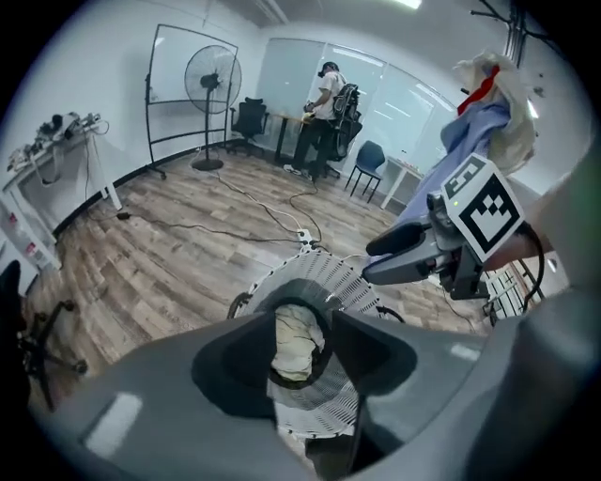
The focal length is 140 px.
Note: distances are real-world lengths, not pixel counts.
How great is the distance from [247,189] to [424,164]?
10.644 feet

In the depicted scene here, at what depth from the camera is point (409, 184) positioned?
2452 mm

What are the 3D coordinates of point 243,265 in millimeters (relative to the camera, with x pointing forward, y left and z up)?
(760, 335, -126)

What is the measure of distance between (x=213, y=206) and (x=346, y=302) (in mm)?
1167

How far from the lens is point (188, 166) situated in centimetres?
139.5

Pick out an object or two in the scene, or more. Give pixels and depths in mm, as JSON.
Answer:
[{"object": "cream garment", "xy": [295, 343], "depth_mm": 506}]

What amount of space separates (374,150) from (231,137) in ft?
9.095

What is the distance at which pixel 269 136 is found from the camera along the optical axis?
8.351 feet

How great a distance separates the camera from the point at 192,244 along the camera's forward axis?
738 mm

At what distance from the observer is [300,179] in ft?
6.121

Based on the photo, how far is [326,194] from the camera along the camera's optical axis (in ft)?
5.735

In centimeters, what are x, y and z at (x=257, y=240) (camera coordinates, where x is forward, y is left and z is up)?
(91.1, 30.0, 1.4)

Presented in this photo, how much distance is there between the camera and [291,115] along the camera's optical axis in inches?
85.14

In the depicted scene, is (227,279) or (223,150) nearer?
(227,279)

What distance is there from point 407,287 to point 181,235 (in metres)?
1.750

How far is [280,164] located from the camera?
2110mm

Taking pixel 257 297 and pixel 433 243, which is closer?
pixel 433 243
